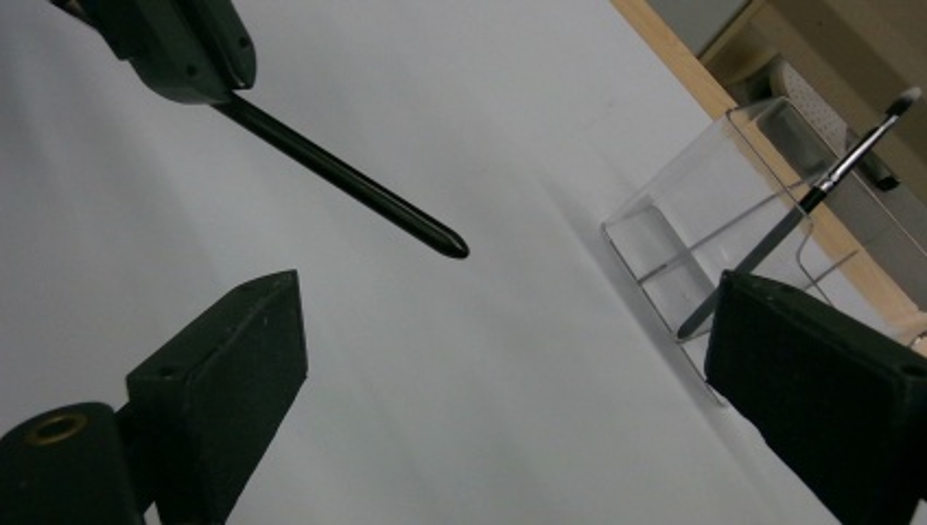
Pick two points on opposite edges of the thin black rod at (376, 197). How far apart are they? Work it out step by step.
Actual size ≈ 8.2 cm
Edge pixels: (227, 103), (466, 254)
Size in the image = √((466 − 227)² + (254 − 103)²) = 283 px
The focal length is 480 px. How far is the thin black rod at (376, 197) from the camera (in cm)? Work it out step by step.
Depth = focal length × actual size ÷ size in the image = 480 × 8.2 ÷ 283 = 13.9 cm
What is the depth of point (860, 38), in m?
1.093
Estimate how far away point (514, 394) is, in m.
0.226
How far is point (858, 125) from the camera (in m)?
1.158
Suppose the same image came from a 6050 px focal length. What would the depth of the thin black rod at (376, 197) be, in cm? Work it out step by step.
Depth = focal length × actual size ÷ size in the image = 6050 × 8.2 ÷ 283 = 175.3 cm
